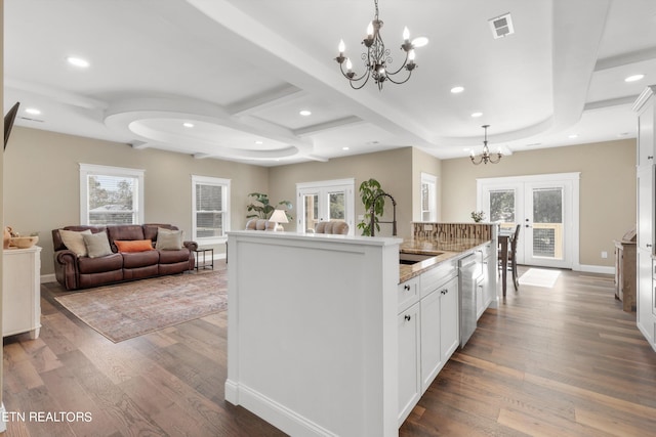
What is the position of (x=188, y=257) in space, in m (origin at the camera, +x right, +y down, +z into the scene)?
(-2.74, 0.76, 6.11)

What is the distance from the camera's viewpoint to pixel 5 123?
84.4 inches

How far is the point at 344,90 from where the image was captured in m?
3.33

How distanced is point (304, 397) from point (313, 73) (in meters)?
2.64

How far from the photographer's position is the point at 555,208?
6777mm

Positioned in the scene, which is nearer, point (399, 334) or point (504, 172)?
point (399, 334)

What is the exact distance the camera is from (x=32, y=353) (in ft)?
8.75

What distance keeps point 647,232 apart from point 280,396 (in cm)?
347

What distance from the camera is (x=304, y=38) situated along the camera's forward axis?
2584 mm

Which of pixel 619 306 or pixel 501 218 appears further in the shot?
pixel 501 218

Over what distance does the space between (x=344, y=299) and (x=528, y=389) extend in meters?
1.63

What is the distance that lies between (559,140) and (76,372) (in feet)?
25.8

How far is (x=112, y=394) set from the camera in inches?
82.0

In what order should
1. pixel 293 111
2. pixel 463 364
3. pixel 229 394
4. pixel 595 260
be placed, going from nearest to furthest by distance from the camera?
pixel 229 394 < pixel 463 364 < pixel 293 111 < pixel 595 260

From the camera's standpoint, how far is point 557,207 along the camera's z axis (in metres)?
6.75

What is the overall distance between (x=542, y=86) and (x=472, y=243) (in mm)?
1991

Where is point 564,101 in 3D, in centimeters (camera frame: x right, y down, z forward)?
(267, -132, 353)

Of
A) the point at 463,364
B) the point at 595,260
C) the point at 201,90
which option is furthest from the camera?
the point at 595,260

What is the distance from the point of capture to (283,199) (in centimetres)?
905

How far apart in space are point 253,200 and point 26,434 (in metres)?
7.48

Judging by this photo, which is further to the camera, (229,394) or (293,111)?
(293,111)

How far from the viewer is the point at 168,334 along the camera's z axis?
3090 mm

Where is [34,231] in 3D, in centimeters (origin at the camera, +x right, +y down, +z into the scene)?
(-493, 22, 524)
